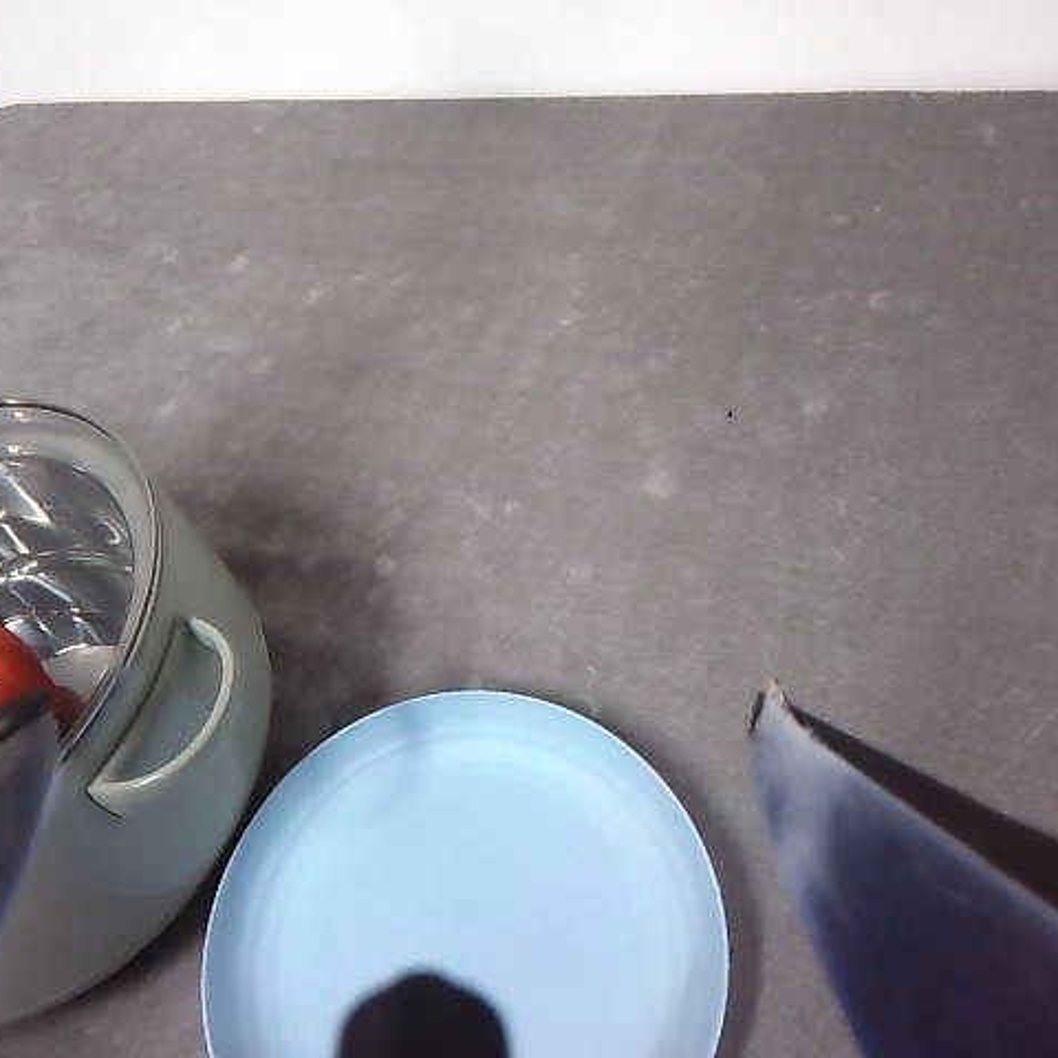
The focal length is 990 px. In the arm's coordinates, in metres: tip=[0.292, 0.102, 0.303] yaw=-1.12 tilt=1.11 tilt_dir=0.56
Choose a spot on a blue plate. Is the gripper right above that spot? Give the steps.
Blue plate: pixel (474, 838)
Going straight down, the gripper lands: below the picture
Offset right in the picture ≈ -0.030 m
Offset up in the picture ≈ 0.110 m
Picture right, in the arm's axes = (cos(yaw), sin(yaw)) = (cos(-1.12), sin(-1.12)) = (0.436, -0.900)
Picture up, in the arm's axes = (-sin(yaw), cos(yaw)) = (0.900, 0.436)
Move = offset right · picture right + offset up · picture up = -0.030 · (0.436, -0.900) + 0.110 · (0.900, 0.436) = (0.086, 0.075) m
Goal = tip + move = (0.292, 0.102) + (0.086, 0.075) = (0.378, 0.177) m
Length of the move = √(0.086² + 0.075²) = 0.114 m
Lined up (within 0.02 m)? 0.114 ≥ 0.02, so no
